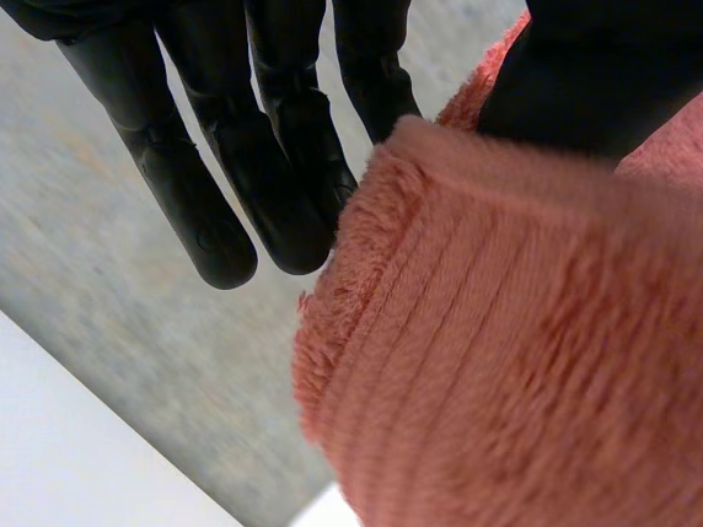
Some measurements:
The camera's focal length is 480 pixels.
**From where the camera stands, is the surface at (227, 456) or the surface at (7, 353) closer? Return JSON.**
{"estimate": "surface at (7, 353)"}

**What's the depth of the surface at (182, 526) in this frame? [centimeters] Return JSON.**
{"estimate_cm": 61.9}

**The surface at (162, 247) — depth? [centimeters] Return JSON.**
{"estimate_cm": 66.6}

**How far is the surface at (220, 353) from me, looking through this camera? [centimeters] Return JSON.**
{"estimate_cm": 69.5}

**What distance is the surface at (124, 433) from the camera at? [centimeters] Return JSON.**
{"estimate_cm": 65.6}

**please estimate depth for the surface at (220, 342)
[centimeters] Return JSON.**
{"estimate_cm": 69.3}

